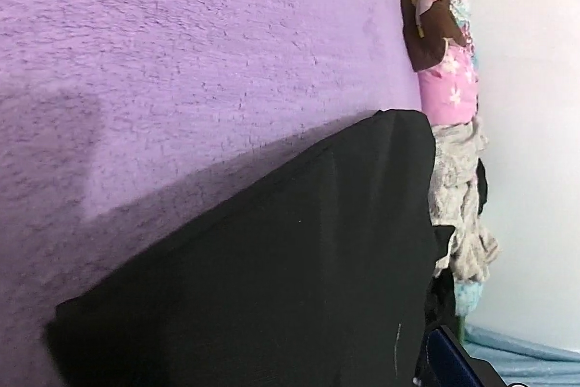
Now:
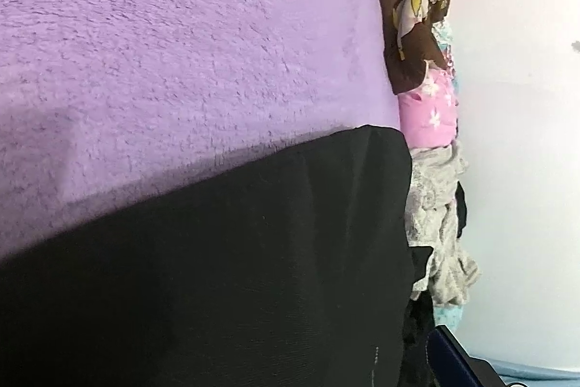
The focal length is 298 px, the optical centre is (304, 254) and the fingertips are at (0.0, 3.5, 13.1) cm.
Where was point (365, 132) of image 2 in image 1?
[390, 117]
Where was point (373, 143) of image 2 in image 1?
[397, 127]
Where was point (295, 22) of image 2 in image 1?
[319, 12]
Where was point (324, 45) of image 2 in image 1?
[347, 29]
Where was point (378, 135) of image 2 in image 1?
[402, 118]
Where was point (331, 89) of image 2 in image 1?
[355, 73]
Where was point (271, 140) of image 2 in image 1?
[303, 131]
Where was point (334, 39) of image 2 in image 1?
[355, 21]
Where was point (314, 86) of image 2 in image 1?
[340, 73]
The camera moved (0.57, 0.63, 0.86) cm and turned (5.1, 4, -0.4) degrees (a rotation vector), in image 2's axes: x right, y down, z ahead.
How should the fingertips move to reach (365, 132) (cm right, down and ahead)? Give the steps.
Match in image 1: (390, 117)
Lens distortion: too large to triangulate
Estimated depth ≈ 21.6 cm
Right of the camera ≈ 4.8 cm
Down from the camera ≈ -9.5 cm
Offset = (right, down, depth) − fingertips = (4.8, -9.5, 21.6) − (0.0, 3.5, 13.1) = (4.8, -13.0, 8.5) cm
If I closed now, would that point be between the fingertips? no
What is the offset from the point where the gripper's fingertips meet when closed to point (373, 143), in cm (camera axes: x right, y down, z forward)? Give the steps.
Match in image 1: (397, 127)
Lens distortion: too large to triangulate
Estimated depth ≈ 22.4 cm
Right of the camera ≈ 5.5 cm
Down from the camera ≈ -8.9 cm
Offset = (right, down, depth) − fingertips = (5.5, -8.9, 22.4) − (0.0, 3.5, 13.1) = (5.5, -12.4, 9.3) cm
If I closed now, would that point be between the fingertips? no
